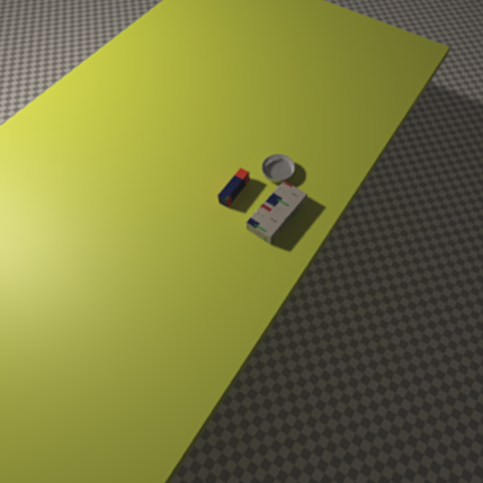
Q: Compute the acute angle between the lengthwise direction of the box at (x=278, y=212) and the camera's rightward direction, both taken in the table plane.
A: 52 deg.
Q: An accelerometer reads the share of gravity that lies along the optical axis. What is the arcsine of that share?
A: 61 deg.
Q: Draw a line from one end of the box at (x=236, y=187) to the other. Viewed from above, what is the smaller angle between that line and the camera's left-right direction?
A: 56 deg.
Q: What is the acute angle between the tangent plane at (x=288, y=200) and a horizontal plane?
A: 0 deg.
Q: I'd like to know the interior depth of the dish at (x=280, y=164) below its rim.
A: 1.4 cm.
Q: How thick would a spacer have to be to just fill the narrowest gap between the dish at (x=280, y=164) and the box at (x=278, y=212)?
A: 0.8 cm.
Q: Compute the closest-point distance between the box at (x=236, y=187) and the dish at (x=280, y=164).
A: 2.9 cm.
